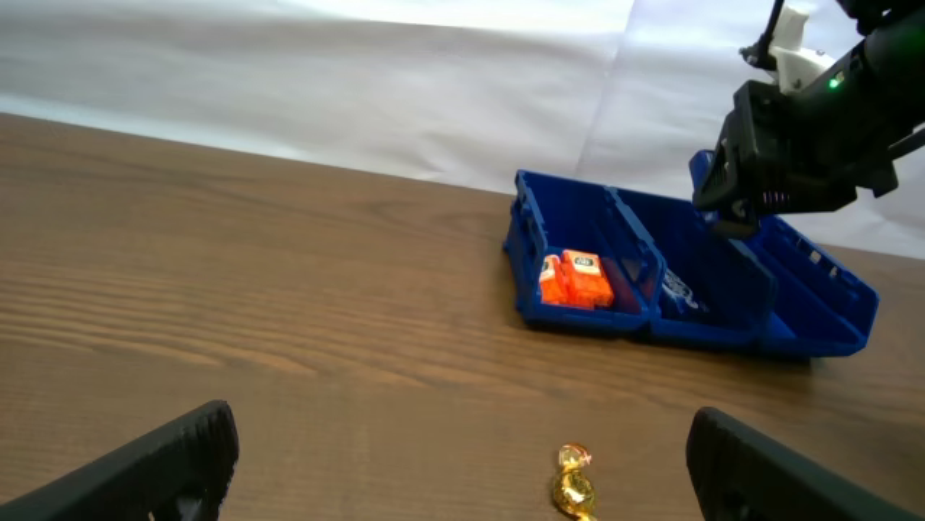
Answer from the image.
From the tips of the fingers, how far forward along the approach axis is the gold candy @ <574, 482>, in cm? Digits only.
11.8
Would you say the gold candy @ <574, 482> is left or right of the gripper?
right
